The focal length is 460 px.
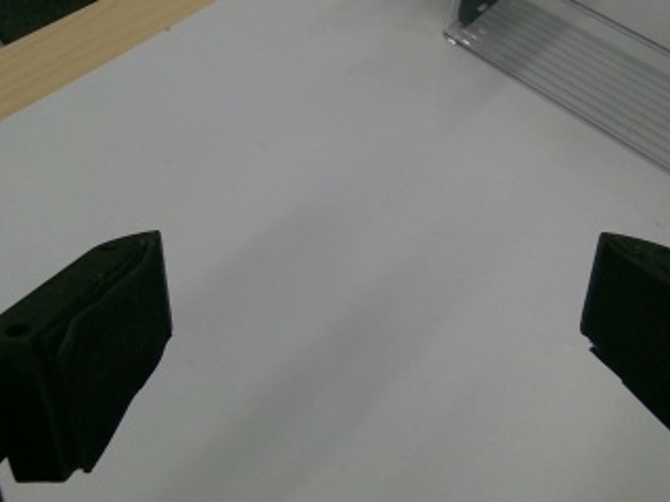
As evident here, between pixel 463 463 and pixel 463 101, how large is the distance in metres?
0.251

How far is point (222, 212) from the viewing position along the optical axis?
0.961 feet

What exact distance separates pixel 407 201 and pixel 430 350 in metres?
0.100

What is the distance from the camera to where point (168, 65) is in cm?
35.0

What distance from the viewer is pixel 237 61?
353mm

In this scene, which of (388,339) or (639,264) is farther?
(388,339)

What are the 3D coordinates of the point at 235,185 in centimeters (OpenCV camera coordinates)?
(-6.5, -4.4, 30.2)

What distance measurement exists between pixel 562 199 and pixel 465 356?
0.134 m

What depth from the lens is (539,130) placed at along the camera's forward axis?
33.1cm

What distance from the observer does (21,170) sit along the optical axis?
303mm

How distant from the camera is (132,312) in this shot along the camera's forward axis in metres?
0.077

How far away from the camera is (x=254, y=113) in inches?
13.01

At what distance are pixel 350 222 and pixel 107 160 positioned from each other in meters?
0.169

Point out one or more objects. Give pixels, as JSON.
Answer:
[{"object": "clear tray", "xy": [637, 95]}]

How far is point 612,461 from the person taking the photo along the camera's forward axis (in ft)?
0.759

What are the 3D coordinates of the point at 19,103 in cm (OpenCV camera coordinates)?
(-24.2, -11.4, 35.4)

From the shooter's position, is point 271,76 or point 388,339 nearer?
point 388,339

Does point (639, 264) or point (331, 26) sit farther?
point (331, 26)
